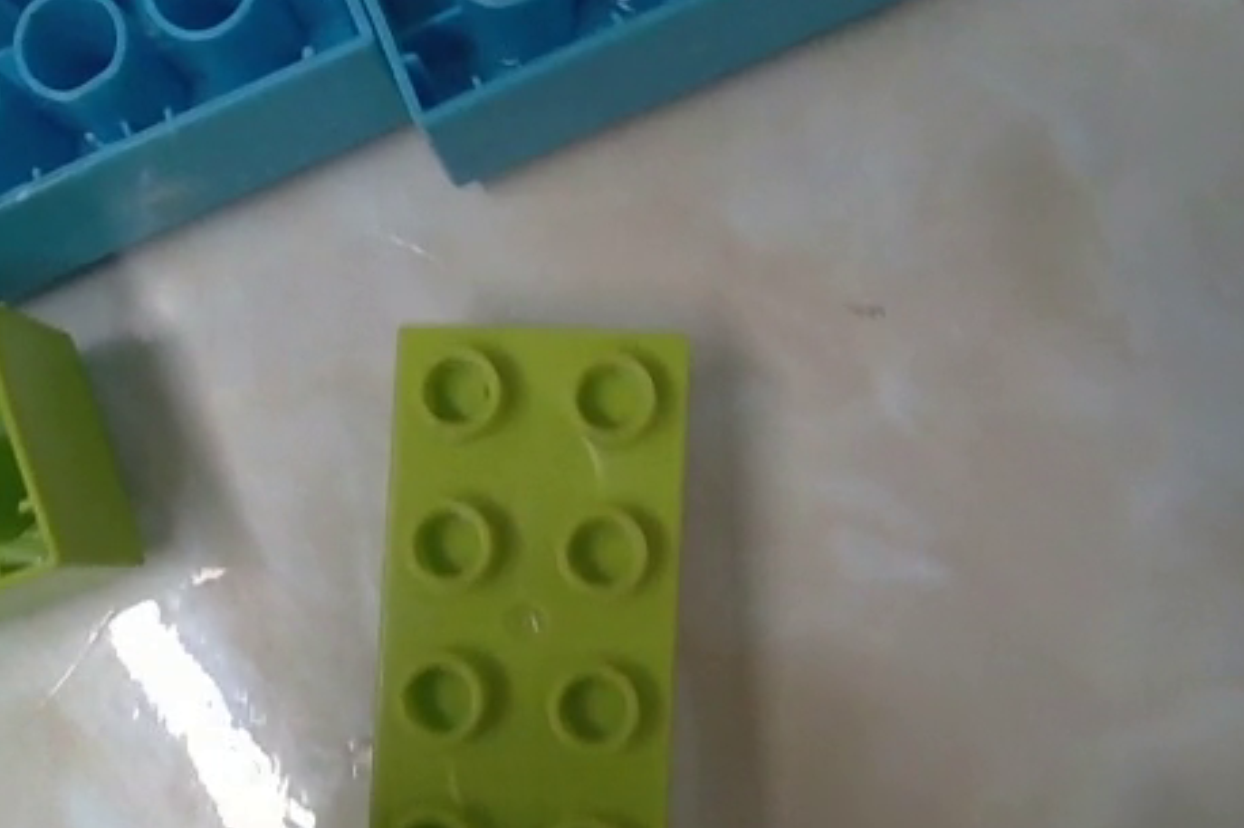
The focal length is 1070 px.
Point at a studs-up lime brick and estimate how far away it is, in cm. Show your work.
Pixel: (533, 498)
Opposite edges: (385, 617), (675, 634)
Size in the image = √((675 - 385)² + (634 - 617)²) = 290 px
Actual size ≈ 3.1 cm
Depth = focal length · actual size / size in the image = 1070 · 3.1 / 290 = 11.4 cm
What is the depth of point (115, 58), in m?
0.12
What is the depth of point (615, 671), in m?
0.11
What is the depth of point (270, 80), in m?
0.11
